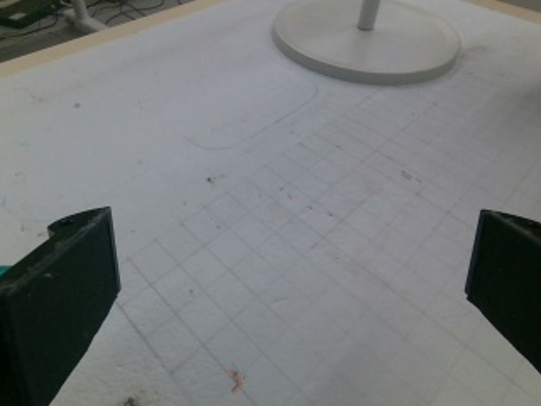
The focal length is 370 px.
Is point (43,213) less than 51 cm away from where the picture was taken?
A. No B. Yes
B.
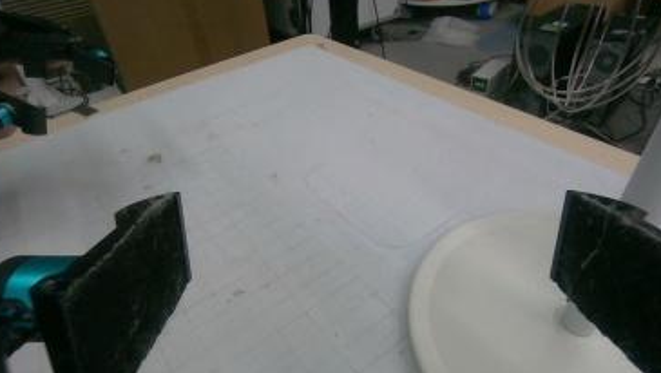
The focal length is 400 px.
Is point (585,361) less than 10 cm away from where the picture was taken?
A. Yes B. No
B.
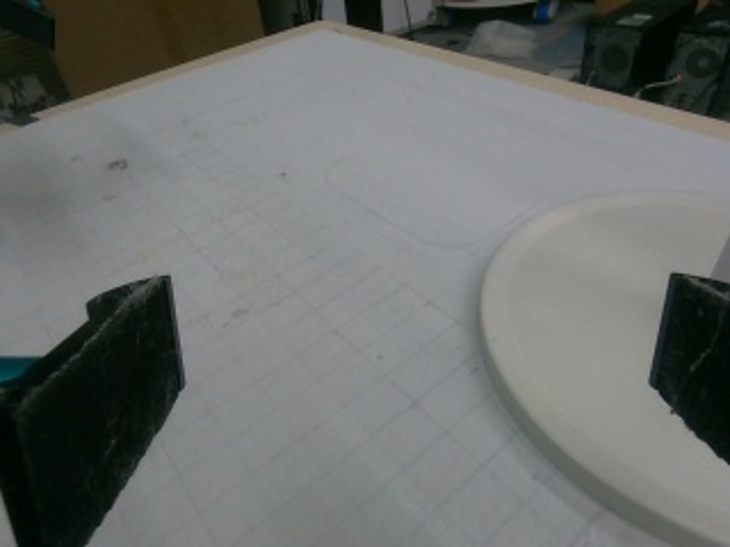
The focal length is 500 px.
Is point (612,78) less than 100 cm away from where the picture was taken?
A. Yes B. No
B.
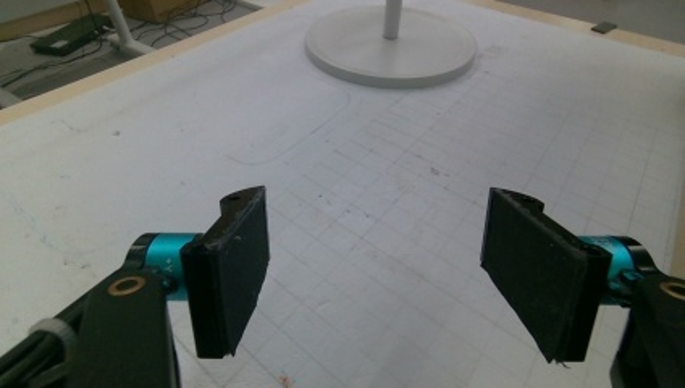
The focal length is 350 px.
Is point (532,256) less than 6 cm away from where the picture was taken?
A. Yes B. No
B.
